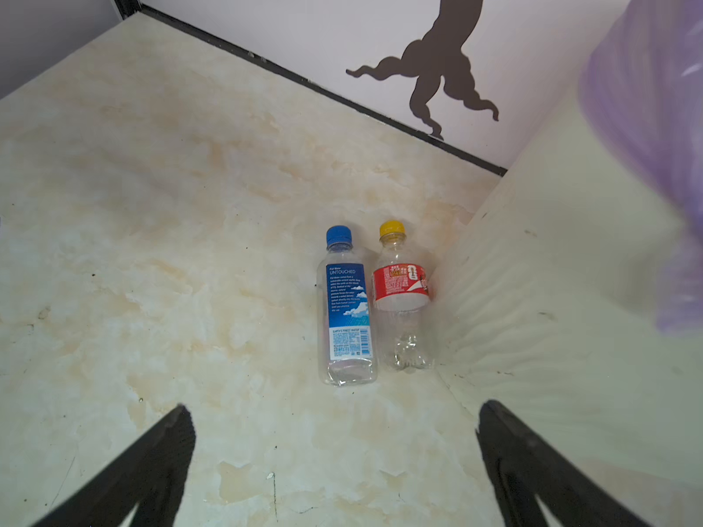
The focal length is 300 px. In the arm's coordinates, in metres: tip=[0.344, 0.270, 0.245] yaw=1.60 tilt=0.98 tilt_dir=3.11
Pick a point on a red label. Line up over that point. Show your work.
Red label: at (403, 286)
Spot straight below the gripper: (313, 426)
Gap right in the picture ~ 0.087 m
Gap up in the picture ~ 0.116 m
Picture right, in the arm's axes = (cos(yaw), sin(yaw)) = (cos(1.60), sin(1.60)) = (-0.029, 1.000)
Picture up, in the arm's axes = (-sin(yaw), cos(yaw)) = (-1.000, -0.029)
Move = gap right * picture right + gap up * picture up = 0.087 * (-0.029, 1.000) + 0.116 * (-1.000, -0.029) = (-0.119, 0.084) m
Target = tip + move = (0.344, 0.270) + (-0.119, 0.084) = (0.225, 0.354) m
Length of the move = sqrt((-0.119)**2 + 0.084**2) = 0.146 m
Lined up before moving (within 0.02 m)? 0.146 >= 0.02, so no
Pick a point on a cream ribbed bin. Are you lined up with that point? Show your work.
Cream ribbed bin: at (565, 296)
Spot straight below the gripper: (313, 426)
Gap right in the picture ~ 0.120 m
Gap up in the picture ~ 0.051 m
Picture right, in the arm's axes = (cos(yaw), sin(yaw)) = (cos(1.60), sin(1.60)) = (-0.029, 1.000)
Picture up, in the arm's axes = (-sin(yaw), cos(yaw)) = (-1.000, -0.029)
Move = gap right * picture right + gap up * picture up = 0.120 * (-0.029, 1.000) + 0.051 * (-1.000, -0.029) = (-0.054, 0.119) m
Target = tip + move = (0.344, 0.270) + (-0.054, 0.119) = (0.290, 0.389) m
Length of the move = sqrt((-0.054)**2 + 0.119**2) = 0.131 m
Lined up (within 0.02 m)? 0.131 >= 0.02, so no
